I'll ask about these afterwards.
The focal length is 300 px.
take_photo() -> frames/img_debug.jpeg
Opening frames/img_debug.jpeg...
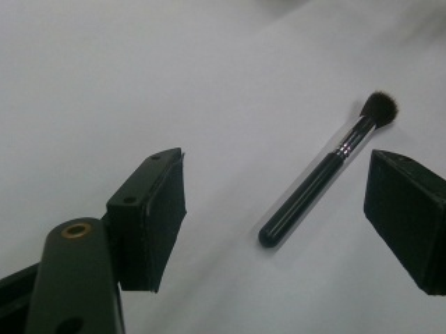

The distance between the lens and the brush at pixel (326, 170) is 17.9 cm.
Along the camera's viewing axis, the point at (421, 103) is 23.8 cm out.
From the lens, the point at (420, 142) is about 21.4 cm away.
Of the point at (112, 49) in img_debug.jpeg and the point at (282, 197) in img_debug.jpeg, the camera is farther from the point at (112, 49) in img_debug.jpeg.
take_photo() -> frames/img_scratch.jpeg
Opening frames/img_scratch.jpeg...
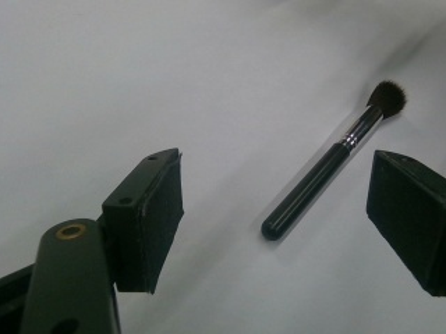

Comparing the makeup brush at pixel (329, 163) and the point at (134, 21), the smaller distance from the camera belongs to the makeup brush at pixel (329, 163).
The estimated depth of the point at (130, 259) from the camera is 7.4 cm.
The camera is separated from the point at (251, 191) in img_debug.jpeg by 17.7 cm.
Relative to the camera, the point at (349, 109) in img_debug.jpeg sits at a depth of 22.4 cm.
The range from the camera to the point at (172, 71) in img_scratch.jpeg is 20.3 cm.
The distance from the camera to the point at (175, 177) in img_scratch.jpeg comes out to 9.9 cm.
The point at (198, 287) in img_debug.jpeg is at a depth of 14.5 cm.
